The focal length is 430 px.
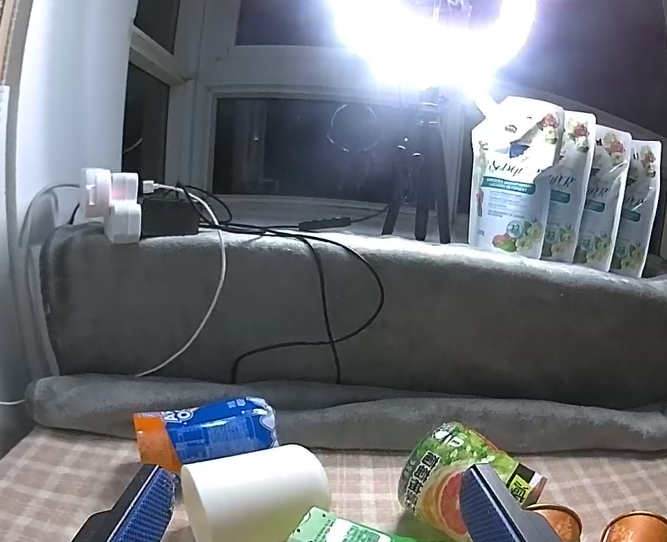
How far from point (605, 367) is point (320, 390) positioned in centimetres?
35.2

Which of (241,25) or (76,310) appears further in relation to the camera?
(241,25)

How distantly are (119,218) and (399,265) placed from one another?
0.279m

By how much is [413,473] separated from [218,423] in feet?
0.534

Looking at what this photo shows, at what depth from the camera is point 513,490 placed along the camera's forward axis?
9.60 inches

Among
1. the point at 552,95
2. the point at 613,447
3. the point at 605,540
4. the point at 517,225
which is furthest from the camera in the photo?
the point at 552,95

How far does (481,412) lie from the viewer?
408 millimetres

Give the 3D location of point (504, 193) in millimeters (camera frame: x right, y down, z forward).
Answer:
(223, -109, 530)

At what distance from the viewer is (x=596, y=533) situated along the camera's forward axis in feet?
0.910

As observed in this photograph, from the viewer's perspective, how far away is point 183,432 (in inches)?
12.35

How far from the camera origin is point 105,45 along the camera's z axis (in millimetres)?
556

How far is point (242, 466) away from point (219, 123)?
1076 mm

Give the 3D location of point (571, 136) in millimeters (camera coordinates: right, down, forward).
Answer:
(332, -205, 522)

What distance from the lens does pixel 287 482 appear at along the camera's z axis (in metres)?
0.260

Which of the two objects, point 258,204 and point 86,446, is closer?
point 86,446

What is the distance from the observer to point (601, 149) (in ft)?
1.753

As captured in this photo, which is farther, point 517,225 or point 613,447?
point 517,225

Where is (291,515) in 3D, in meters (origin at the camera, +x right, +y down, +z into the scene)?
(-0.028, 0.160, 0.250)

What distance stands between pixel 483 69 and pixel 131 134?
2.775 ft

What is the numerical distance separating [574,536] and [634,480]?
0.228 m

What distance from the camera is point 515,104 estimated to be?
0.518 metres

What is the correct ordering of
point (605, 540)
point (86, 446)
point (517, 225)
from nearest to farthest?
point (605, 540) < point (86, 446) < point (517, 225)

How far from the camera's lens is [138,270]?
0.410 meters
